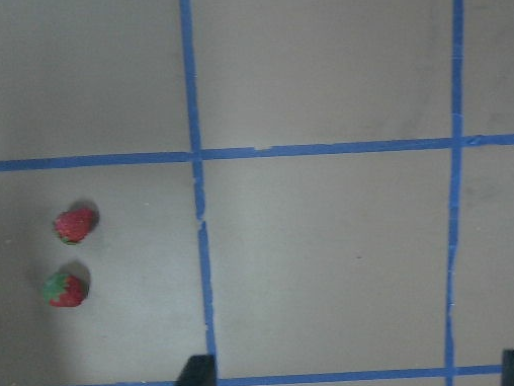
How far would my fingertips travel in a straight line to get to the strawberry @ 63,291? Answer: 37.5cm
